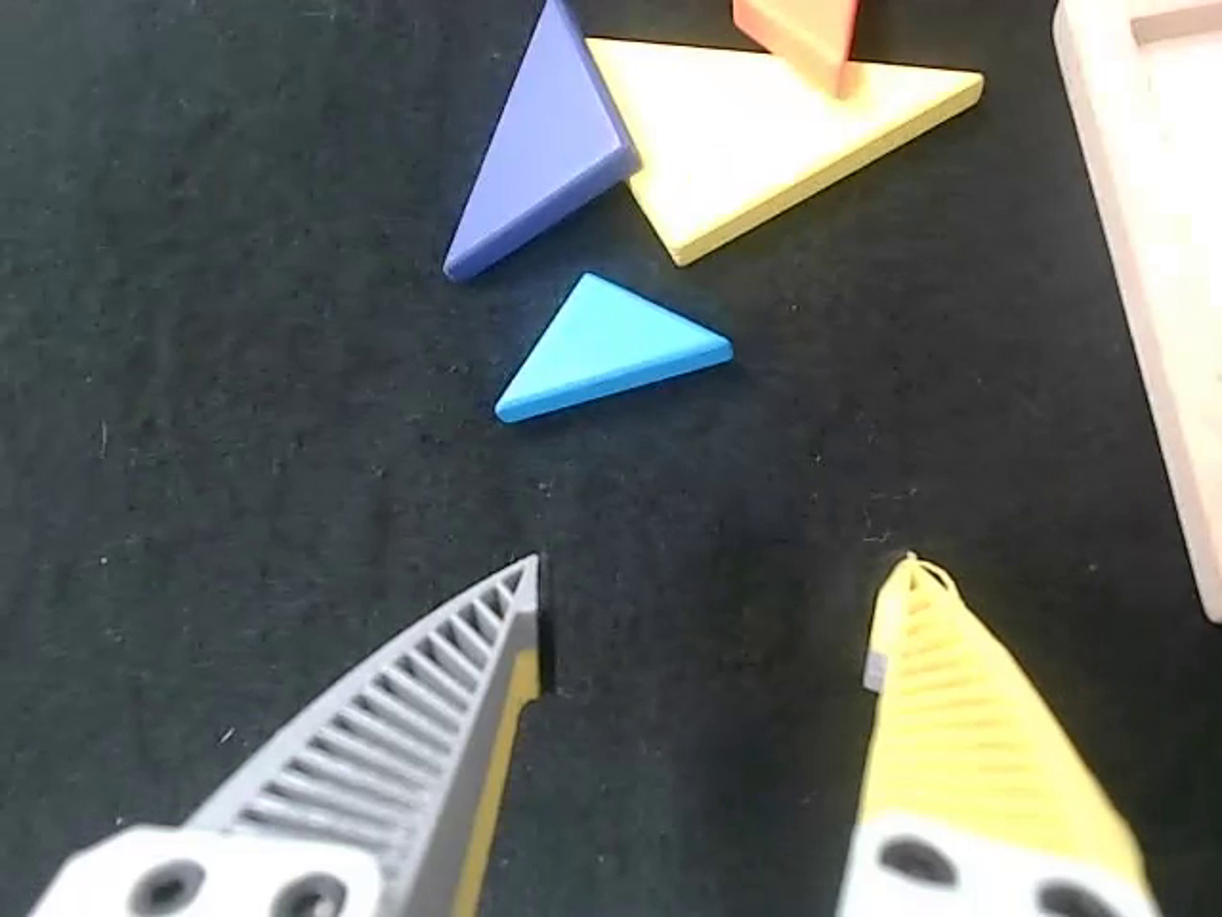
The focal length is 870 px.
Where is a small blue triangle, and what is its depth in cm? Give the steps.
Location: (611, 348)
Edge pixels: (584, 276), (617, 392)
Size in pixels = √((617 − 584)² + (392 − 276)²) = 121 px
Actual size ≈ 2.5 cm
Depth = focal length × actual size / size in pixels = 870 × 2.5 / 121 = 18.0 cm
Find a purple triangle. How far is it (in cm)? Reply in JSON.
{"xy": [545, 144], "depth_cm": 18.3}
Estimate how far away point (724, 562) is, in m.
0.160
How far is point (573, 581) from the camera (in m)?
0.166
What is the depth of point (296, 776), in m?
0.087
